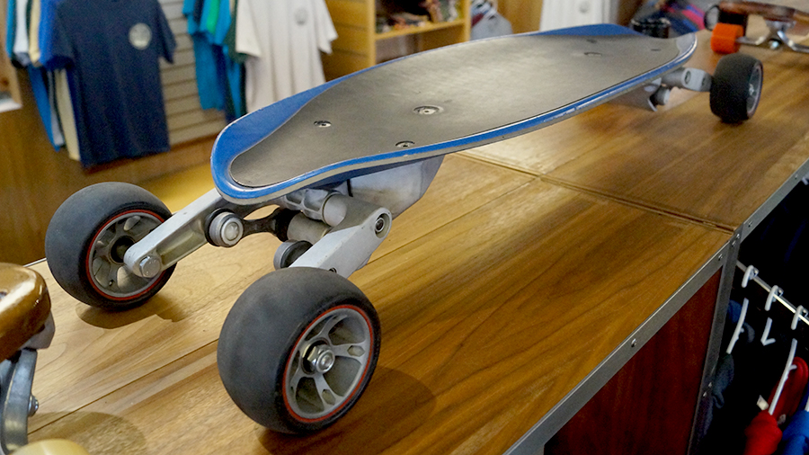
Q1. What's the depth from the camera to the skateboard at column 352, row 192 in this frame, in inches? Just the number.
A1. 35.1

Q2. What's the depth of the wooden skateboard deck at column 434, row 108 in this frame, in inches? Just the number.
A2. 38.0

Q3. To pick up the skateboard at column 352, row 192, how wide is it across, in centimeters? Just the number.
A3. 24.7

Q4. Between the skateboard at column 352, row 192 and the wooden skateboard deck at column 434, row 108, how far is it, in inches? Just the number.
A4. 5.4

